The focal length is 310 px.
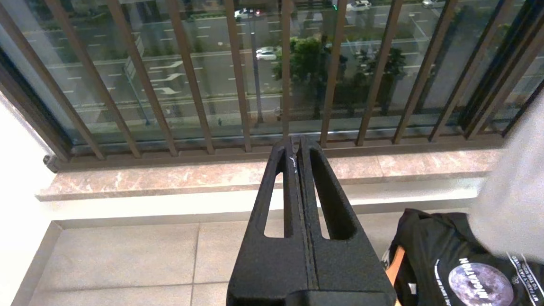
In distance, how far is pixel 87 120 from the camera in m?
0.930

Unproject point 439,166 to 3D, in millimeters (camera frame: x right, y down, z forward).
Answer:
(554, 43, 1028)

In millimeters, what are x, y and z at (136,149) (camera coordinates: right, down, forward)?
(-436, -10, 985)

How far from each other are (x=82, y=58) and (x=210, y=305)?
2.763ft

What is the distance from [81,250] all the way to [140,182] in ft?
1.422

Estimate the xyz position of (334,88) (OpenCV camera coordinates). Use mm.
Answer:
(171, -178, 864)

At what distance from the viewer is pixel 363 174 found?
1018 mm

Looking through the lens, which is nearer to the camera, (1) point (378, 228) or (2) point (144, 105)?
(2) point (144, 105)

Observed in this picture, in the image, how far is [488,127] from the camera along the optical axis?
105.6 cm

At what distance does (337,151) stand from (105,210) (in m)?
0.884

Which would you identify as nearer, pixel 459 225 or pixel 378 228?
pixel 459 225

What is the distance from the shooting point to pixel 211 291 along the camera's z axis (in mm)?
1058

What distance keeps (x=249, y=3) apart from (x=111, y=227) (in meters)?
1.015

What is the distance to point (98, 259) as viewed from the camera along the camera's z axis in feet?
3.733

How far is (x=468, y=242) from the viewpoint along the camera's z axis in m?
0.800

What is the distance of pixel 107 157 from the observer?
40.07 inches

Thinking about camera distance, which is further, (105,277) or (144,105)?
(105,277)

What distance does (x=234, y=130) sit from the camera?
3.247 ft

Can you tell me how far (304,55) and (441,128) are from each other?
1.737 ft

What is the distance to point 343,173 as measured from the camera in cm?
102.1

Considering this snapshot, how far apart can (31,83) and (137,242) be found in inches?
25.53
